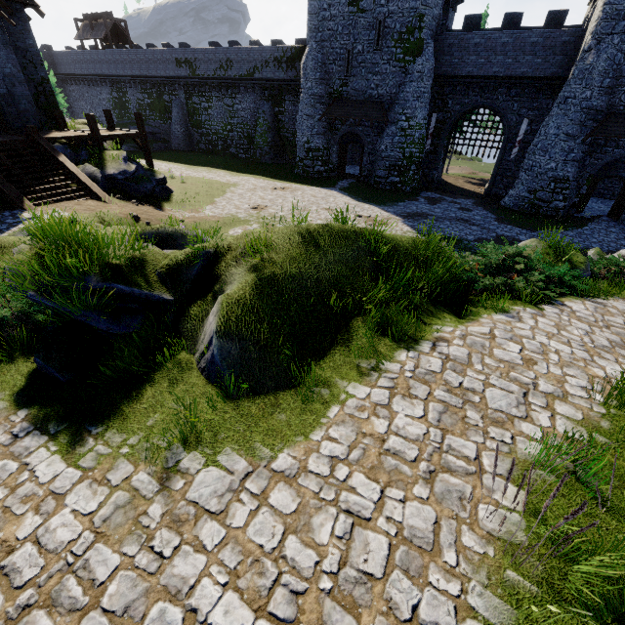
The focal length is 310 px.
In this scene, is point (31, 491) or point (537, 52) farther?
point (537, 52)

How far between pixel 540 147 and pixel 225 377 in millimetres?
27708

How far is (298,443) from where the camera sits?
388 cm

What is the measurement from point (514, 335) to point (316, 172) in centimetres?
2870

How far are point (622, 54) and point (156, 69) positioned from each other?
4391 centimetres

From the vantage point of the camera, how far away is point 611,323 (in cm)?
695

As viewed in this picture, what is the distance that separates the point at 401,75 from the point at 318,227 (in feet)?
82.2

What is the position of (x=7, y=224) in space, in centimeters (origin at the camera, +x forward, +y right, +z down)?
(1160, -1133, -328)

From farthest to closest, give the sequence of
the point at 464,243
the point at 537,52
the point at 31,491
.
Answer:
the point at 537,52 > the point at 464,243 > the point at 31,491

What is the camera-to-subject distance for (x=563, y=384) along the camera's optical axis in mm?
4652

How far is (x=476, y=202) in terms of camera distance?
25.7m

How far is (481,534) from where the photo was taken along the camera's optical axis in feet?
9.87

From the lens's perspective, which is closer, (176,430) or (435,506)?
(435,506)

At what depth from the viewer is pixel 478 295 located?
712 cm

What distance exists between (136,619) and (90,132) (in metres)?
24.9

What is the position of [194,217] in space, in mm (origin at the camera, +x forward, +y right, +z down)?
(18516, -6972, -5641)

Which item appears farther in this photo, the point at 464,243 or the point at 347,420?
the point at 464,243

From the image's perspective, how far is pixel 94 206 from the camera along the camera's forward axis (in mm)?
14312

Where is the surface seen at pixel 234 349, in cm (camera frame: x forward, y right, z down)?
(470, -117, 55)

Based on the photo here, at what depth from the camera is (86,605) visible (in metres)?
2.65

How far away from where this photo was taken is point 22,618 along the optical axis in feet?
8.51

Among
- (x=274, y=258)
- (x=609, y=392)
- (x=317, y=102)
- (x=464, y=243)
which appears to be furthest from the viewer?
(x=317, y=102)

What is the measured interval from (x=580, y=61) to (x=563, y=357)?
83.8 ft
